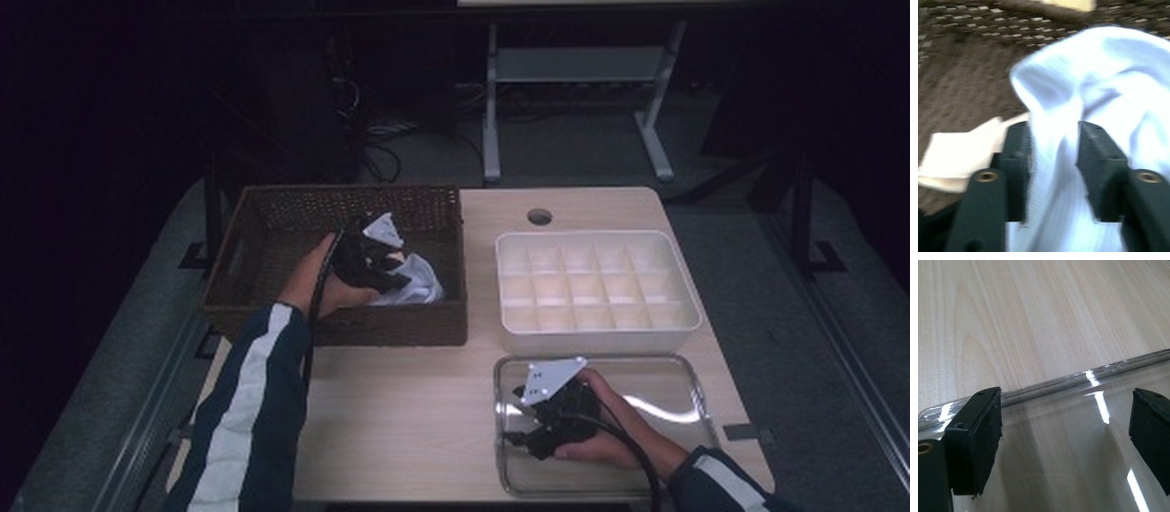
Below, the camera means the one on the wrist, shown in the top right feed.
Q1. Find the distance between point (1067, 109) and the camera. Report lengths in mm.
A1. about 113 millimetres

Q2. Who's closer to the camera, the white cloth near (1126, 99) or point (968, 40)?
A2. the white cloth near (1126, 99)

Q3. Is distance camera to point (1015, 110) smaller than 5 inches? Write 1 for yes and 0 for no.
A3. 0

